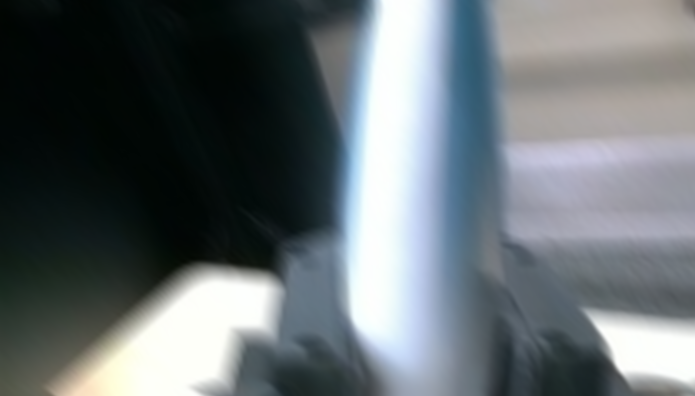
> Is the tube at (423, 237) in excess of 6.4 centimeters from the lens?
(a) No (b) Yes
(b)
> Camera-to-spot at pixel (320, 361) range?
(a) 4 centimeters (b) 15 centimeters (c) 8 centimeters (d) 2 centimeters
(c)
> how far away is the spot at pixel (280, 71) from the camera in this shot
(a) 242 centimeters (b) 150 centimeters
(b)
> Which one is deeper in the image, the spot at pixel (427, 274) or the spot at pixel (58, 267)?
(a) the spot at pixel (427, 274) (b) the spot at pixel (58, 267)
(b)
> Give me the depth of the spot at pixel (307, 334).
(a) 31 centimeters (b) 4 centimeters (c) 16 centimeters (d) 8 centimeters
(d)
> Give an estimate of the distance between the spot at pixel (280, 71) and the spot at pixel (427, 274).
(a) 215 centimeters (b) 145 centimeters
(b)
